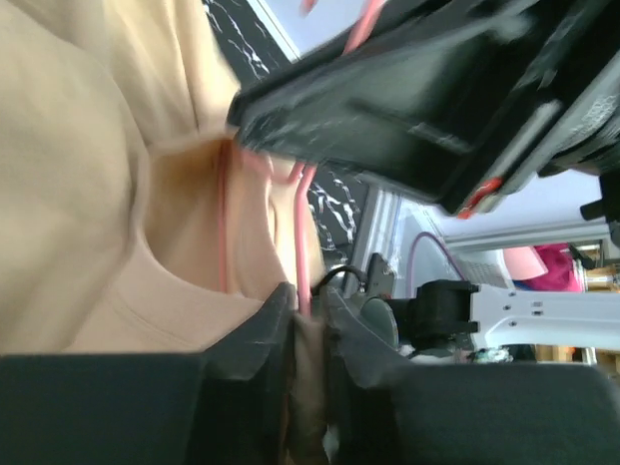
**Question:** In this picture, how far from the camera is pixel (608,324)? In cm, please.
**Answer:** 38.1 cm

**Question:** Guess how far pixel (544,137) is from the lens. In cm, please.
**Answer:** 13.2 cm

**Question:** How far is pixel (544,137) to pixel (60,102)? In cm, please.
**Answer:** 24.2 cm

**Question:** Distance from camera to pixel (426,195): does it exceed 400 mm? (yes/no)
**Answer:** no

